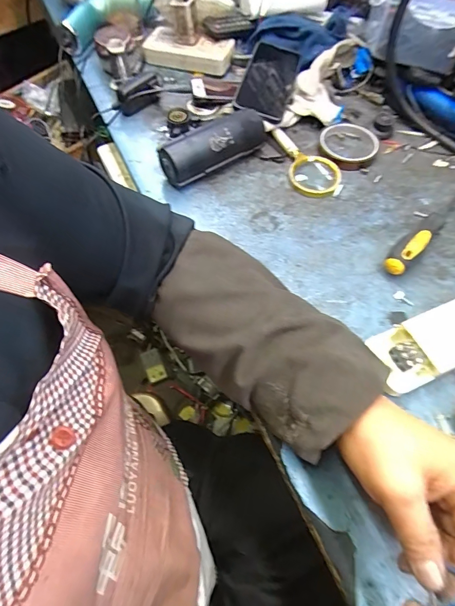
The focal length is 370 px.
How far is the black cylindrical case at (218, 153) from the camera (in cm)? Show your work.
Edge pixels: (162, 171), (263, 122)
True size ≈ 15.6 cm
Apparent size = √((263 - 162)² + (171 - 122)²) = 112 px
Distance from the camera = focal length × true size / apparent size = 370 × 15.6 / 112 = 51.5 cm
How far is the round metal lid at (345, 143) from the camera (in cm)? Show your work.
Edge pixels: (319, 139), (379, 148)
True size ≈ 9.1 cm
Apparent size = √((379 - 319)² + (148 - 139)²) = 61 px
Distance from the camera = focal length × true size / apparent size = 370 × 9.1 / 61 = 55.2 cm
